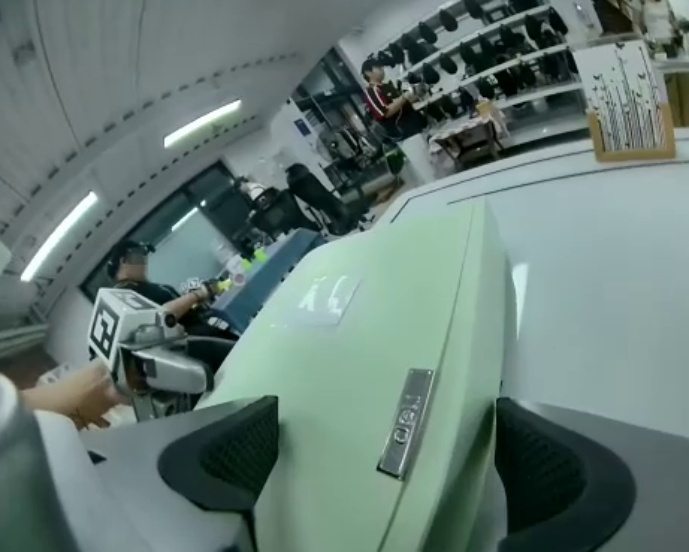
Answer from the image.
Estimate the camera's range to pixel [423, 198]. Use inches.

I'd estimate 15.0 inches.

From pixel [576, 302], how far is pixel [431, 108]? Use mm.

Straight line: 3025 millimeters.

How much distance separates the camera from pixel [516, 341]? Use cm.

Pixel [516, 341] sits about 11.1 centimeters away.

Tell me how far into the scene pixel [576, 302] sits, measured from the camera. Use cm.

Maybe 9.6 centimeters.

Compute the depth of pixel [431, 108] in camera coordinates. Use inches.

Somewhere near 87.0 inches.

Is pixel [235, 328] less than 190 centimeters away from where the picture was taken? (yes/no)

yes

